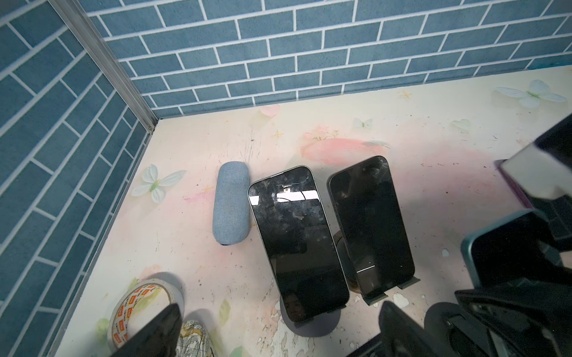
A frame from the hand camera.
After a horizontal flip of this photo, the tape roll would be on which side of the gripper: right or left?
right

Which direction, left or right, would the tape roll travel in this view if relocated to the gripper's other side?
right

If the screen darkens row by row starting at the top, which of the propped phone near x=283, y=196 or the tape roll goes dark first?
the propped phone

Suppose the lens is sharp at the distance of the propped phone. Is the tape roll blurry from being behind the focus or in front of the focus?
behind the focus

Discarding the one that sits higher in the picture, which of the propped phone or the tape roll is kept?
the tape roll

